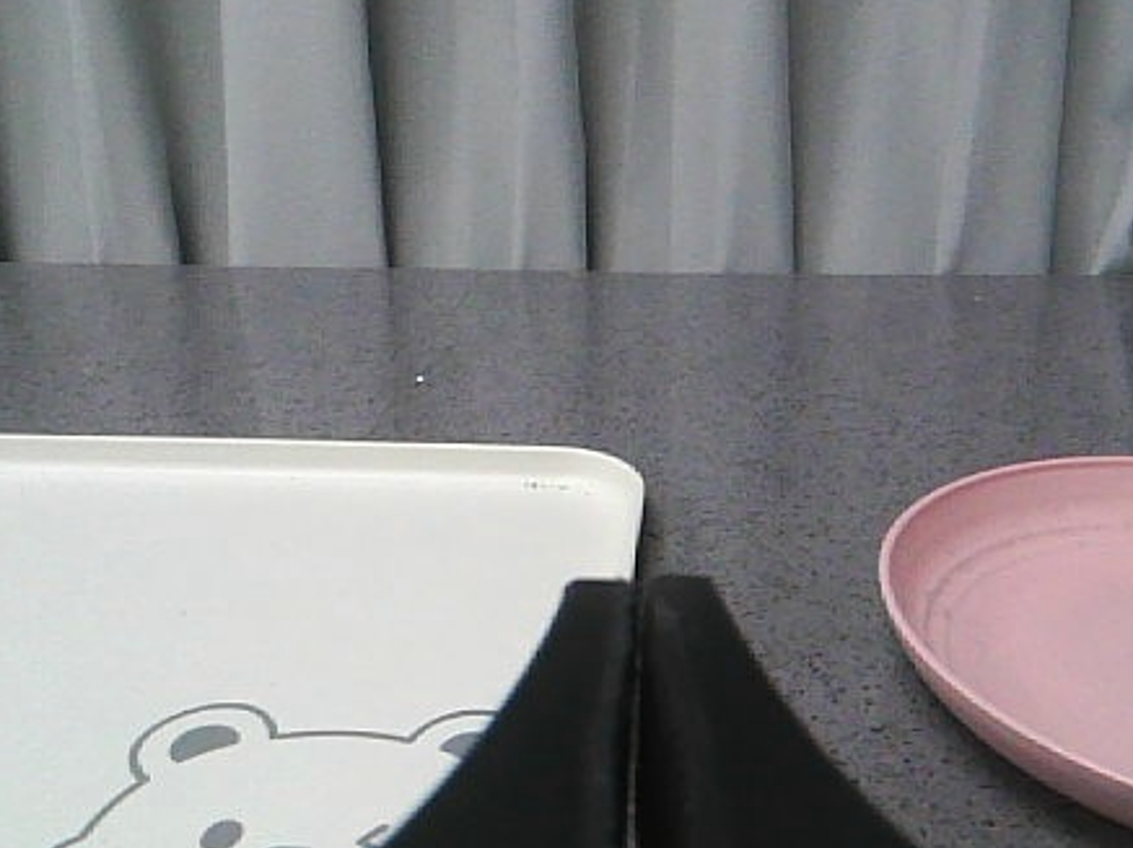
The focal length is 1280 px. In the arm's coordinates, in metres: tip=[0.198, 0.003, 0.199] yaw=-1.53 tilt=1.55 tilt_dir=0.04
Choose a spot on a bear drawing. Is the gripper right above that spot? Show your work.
Bear drawing: at (242, 818)
Spot straight below the gripper: below the image
Error right in the image ≈ -0.091 m
Error up in the image ≈ 0.140 m
Image right, in the arm's axes = (cos(yaw), sin(yaw)) = (cos(-1.53), sin(-1.53)) = (0.041, -0.999)
Image up, in the arm's axes = (-sin(yaw), cos(yaw)) = (0.999, 0.041)
Move = error right * image right + error up * image up = -0.091 * (0.041, -0.999) + 0.140 * (0.999, 0.041) = (0.136, 0.097) m
New position = tip + move = (0.198, 0.003) + (0.136, 0.097) = (0.334, 0.100) m
Distance to move = sqrt(0.136^2 + 0.097^2) = 0.167 m
Lined up (within 0.02 m)? 0.167 >= 0.02, so no
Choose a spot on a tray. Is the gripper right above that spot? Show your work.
Tray: at (138, 683)
Spot straight below the gripper: below the image
Error right in the image ≈ -0.135 m
Error up in the image ≈ 0.197 m
Image right, in the arm's axes = (cos(yaw), sin(yaw)) = (cos(-1.53), sin(-1.53)) = (0.041, -0.999)
Image up, in the arm's axes = (-sin(yaw), cos(yaw)) = (0.999, 0.041)
Move = error right * image right + error up * image up = -0.135 * (0.041, -0.999) + 0.197 * (0.999, 0.041) = (0.191, 0.143) m
New position = tip + move = (0.198, 0.003) + (0.191, 0.143) = (0.389, 0.146) m
Distance to move = sqrt(0.191^2 + 0.143^2) = 0.239 m
Lined up (within 0.02 m)? 0.239 >= 0.02, so no
